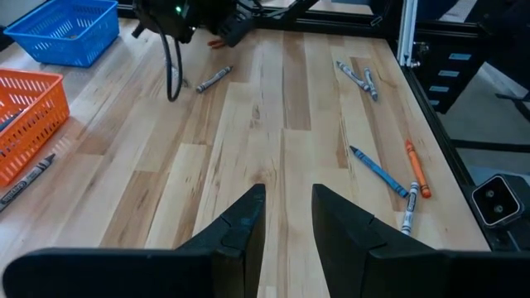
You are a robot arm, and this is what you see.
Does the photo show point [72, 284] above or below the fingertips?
Point [72, 284] appears below the fingertips in the photo.
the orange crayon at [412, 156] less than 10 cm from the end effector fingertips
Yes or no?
no
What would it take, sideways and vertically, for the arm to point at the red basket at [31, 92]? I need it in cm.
Go 33.0 cm left and 0.8 cm up.
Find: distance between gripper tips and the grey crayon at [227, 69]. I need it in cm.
approx 39.6 cm
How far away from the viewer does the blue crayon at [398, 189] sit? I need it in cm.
Depth: 32.1 cm.
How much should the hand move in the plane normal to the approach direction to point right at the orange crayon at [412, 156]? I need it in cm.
You'd move 18.4 cm right and 7.3 cm down.
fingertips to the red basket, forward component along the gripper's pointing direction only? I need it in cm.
26.8 cm along the approach axis.
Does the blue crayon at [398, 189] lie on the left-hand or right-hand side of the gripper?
That's right.
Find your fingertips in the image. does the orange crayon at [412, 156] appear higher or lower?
In the image, the orange crayon at [412, 156] appears higher than the fingertips.
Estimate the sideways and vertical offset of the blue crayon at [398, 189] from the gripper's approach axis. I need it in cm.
Go 14.8 cm right and 9.7 cm down.
